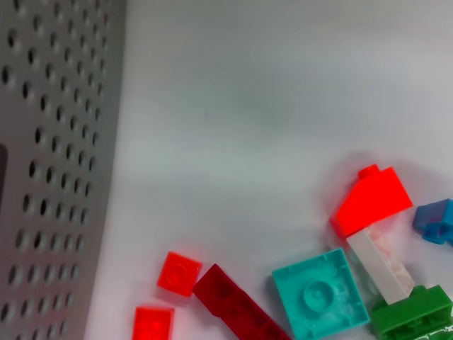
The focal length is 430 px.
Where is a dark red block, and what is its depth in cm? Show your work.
Location: (225, 300)
Opposite edges: (228, 326), (252, 300)
Span in the image = sqrt((252 - 228)^2 + (326 - 300)^2) = 35 px
Physical span: about 1.5 cm
Distance from the camera = focal length * physical span / span in the image = 430 * 1.5 / 35 = 18.4 cm
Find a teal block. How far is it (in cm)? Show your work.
Location: (323, 304)
Opposite edges: (285, 309), (355, 284)
Span in the image = sqrt((355 - 285)^2 + (309 - 284)^2) = 74 px
Physical span: about 3.1 cm
Distance from the camera = focal length * physical span / span in the image = 430 * 3.1 / 74 = 18.0 cm
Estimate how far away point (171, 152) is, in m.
0.206
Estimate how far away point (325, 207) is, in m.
0.198
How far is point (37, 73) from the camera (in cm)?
12.5
